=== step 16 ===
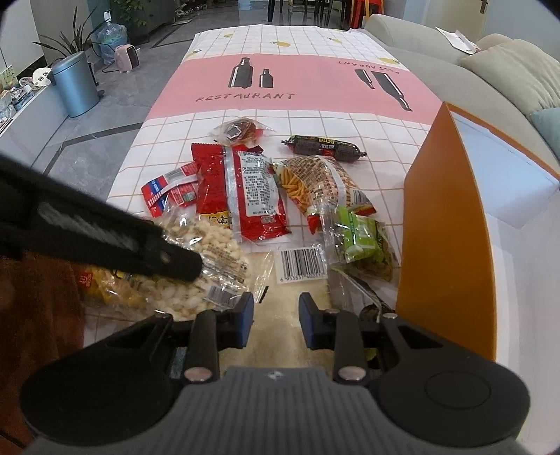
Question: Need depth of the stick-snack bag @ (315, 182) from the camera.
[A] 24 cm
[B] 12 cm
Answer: A

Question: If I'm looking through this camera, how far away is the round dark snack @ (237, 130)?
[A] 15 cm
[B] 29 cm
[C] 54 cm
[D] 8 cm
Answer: B

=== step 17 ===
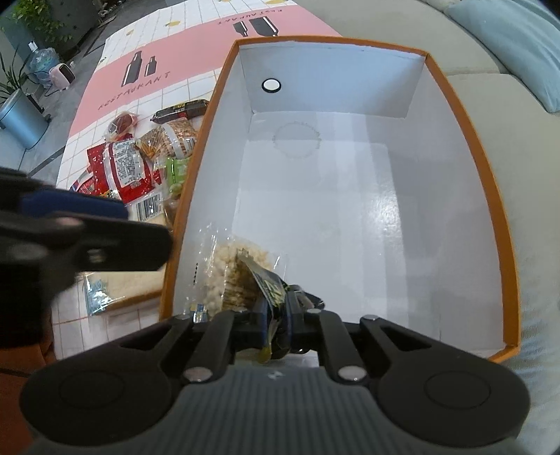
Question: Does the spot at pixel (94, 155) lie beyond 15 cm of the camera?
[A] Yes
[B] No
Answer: A

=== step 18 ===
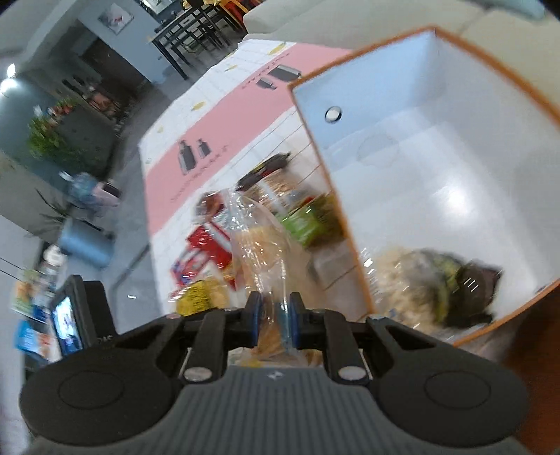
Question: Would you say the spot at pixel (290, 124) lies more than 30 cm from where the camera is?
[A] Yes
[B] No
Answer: A

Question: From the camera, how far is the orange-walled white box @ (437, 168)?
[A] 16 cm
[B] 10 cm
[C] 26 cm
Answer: C

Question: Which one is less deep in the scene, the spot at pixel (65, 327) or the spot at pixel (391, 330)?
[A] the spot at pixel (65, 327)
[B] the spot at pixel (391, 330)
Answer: B

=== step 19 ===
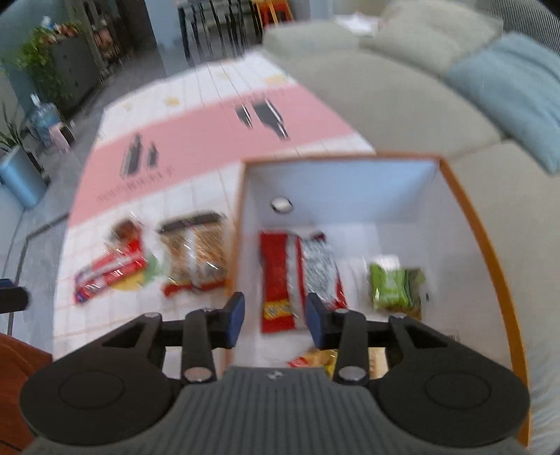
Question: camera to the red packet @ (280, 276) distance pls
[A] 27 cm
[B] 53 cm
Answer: A

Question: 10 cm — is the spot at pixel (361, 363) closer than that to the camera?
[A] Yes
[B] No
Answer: A

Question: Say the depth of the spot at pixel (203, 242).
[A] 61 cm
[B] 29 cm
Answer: B

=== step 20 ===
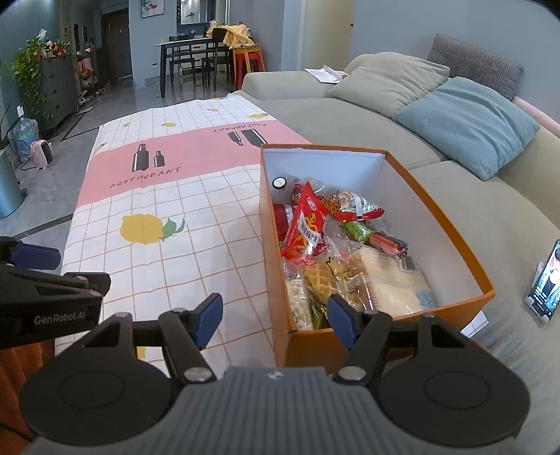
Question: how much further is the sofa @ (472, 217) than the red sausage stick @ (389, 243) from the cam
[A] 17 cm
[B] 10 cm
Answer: A

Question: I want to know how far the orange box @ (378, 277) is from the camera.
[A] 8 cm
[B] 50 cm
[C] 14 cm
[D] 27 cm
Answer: D

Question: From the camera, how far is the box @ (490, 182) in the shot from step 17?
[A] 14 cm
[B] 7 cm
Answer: A

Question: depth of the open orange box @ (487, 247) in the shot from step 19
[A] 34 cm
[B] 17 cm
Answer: B

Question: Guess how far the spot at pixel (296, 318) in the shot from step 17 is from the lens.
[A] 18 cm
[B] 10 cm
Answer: B

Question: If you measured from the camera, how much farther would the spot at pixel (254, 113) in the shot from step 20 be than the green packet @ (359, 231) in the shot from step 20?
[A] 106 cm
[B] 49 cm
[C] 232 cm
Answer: B

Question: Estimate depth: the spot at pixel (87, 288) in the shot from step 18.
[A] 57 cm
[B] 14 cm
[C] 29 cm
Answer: B

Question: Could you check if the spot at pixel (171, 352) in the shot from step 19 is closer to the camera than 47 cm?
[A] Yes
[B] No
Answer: A

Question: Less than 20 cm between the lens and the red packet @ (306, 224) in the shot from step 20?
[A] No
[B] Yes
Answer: A

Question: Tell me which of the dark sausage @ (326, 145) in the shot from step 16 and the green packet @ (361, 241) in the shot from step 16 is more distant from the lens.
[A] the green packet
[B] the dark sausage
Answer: B

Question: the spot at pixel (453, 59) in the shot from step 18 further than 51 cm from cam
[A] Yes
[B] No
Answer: B

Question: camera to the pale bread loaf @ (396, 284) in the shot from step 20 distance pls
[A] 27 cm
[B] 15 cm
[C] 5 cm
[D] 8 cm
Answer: A

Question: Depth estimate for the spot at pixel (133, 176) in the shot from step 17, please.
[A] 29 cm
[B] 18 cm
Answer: A

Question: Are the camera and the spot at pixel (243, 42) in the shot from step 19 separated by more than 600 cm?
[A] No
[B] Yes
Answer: A

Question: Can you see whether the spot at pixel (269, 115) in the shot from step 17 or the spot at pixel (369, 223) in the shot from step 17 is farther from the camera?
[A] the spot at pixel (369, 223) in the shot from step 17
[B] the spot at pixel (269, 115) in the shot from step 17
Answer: B

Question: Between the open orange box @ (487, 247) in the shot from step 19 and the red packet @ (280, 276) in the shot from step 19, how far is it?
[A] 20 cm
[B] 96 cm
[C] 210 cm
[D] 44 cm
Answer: A

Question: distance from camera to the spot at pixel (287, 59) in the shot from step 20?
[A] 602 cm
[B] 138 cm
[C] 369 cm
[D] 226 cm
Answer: D

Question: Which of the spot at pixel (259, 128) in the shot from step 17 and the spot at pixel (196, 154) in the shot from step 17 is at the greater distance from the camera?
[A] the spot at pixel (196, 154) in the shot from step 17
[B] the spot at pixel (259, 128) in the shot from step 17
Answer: B

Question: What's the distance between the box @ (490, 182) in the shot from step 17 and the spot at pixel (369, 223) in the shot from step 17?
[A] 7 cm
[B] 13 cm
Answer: B

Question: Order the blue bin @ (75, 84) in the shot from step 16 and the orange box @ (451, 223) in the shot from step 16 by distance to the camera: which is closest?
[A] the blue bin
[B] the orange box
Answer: B

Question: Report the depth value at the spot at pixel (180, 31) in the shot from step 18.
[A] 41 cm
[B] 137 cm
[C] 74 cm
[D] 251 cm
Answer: D

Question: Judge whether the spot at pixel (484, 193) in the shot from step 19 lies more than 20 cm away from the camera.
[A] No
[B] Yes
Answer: B

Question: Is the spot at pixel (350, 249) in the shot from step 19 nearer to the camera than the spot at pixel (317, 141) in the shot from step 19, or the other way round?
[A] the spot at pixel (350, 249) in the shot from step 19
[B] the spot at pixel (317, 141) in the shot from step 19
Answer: A

